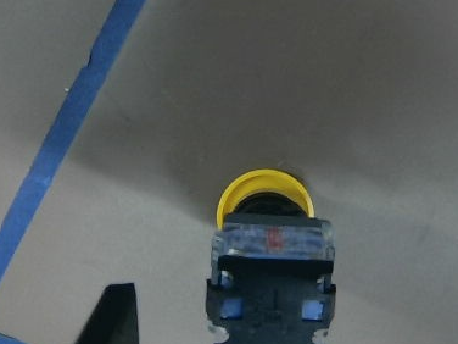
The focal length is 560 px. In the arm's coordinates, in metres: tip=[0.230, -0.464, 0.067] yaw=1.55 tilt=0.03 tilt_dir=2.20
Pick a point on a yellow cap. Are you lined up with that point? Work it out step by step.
Yellow cap: at (262, 179)
Going straight down, the gripper lands at: (305, 292)
Offset right in the image ≈ -0.011 m
Offset up in the image ≈ 0.016 m
Image right, in the arm's axes = (cos(yaw), sin(yaw)) = (cos(1.55), sin(1.55)) = (0.021, 1.000)
Image up, in the arm's axes = (-sin(yaw), cos(yaw)) = (-1.000, 0.021)
Move = offset right × image right + offset up × image up = -0.011 × (0.021, 1.000) + 0.016 × (-1.000, 0.021) = (-0.016, -0.011) m
Target = tip + move = (0.230, -0.464) + (-0.016, -0.011) = (0.214, -0.475) m
Length of the move = √((-0.016)² + (-0.011)²) = 0.019 m
Lined up (within 0.02 m)? 0.019 < 0.02, so yes
